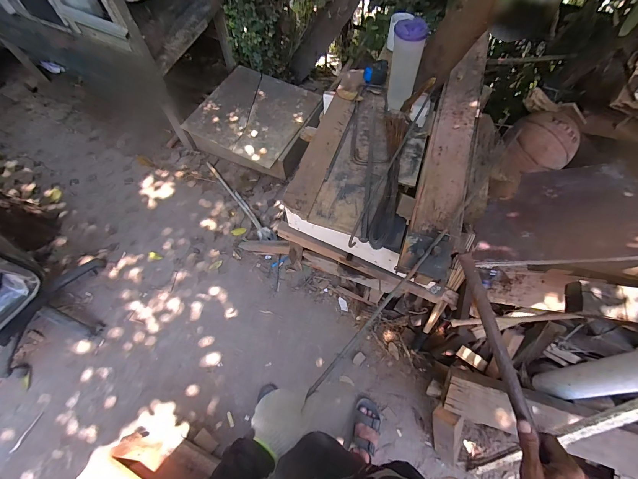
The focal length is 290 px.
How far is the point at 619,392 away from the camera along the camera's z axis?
0.76 metres

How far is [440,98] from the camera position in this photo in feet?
2.87

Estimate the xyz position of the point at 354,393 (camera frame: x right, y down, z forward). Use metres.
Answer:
(0.150, 0.655, 1.217)

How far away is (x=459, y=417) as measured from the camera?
0.92 metres

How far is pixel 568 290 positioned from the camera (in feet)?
2.52

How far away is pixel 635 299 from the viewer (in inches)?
27.77

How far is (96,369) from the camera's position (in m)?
1.29

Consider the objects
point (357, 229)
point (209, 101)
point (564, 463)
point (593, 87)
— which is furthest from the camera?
point (209, 101)

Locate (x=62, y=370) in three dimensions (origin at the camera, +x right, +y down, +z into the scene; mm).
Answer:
(-1128, 577, 1264)

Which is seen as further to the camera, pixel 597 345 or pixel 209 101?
pixel 209 101

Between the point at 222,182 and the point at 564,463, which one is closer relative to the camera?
the point at 564,463

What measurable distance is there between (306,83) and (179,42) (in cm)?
78.9

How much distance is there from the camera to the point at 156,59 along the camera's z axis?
1330mm

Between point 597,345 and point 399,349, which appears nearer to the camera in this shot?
point 597,345

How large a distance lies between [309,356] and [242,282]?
0.48m

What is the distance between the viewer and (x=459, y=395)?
3.006 feet

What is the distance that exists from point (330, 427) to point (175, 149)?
171.0cm

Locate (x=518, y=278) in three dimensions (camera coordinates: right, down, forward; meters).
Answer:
(0.690, 0.135, 0.995)

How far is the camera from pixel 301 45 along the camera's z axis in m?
1.63

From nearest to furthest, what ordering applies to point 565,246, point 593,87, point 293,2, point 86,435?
point 565,246
point 593,87
point 86,435
point 293,2

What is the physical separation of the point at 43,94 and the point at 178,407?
224.8cm

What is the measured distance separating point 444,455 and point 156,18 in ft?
7.36

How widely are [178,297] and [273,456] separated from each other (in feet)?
3.81
